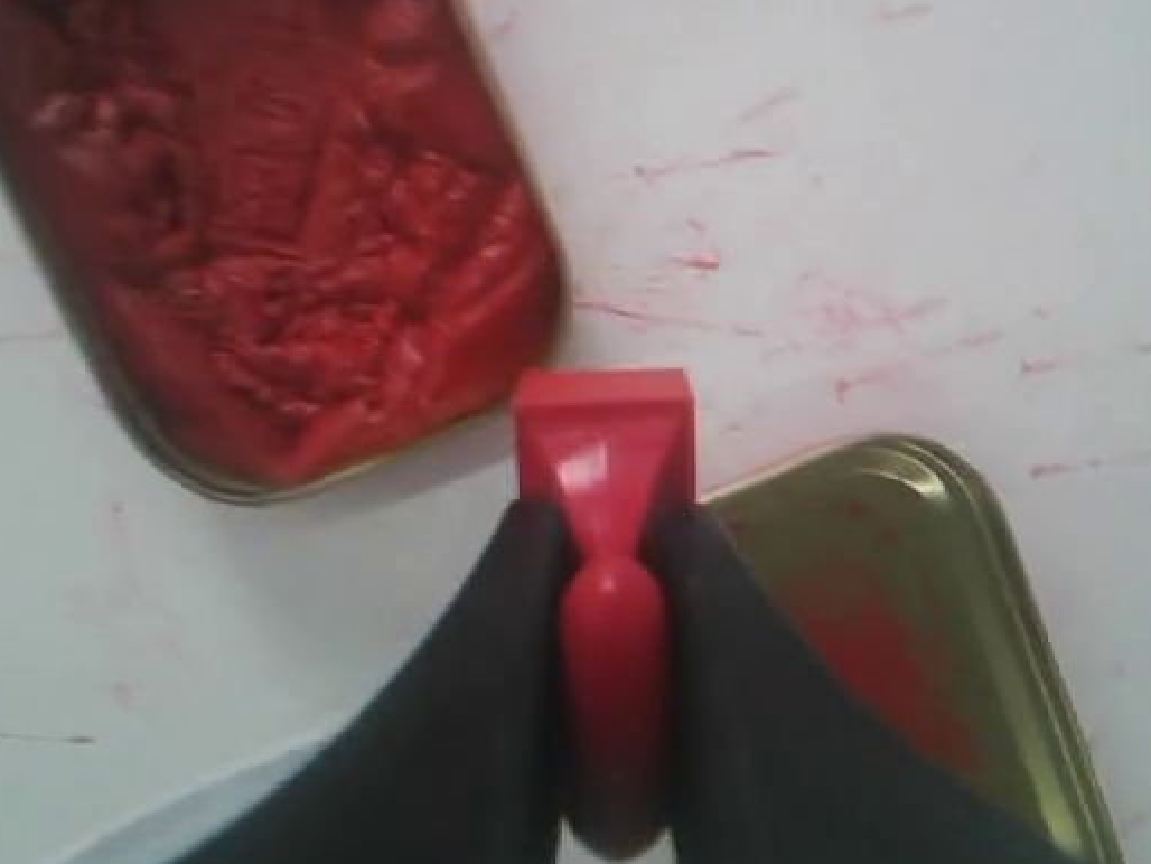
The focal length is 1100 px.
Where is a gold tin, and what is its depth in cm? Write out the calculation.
Position in the image: (876, 538)
Edges: (813, 457), (1114, 833)
Size in the image = √((1114 - 813)² + (833 - 457)²) = 482 px
Real size ≈ 10.1 cm
Distance = focal length · real size / size in the image = 1100 · 10.1 / 482 = 23.0 cm
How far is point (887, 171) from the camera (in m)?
0.222
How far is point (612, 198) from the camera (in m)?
0.217
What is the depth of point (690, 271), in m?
0.219
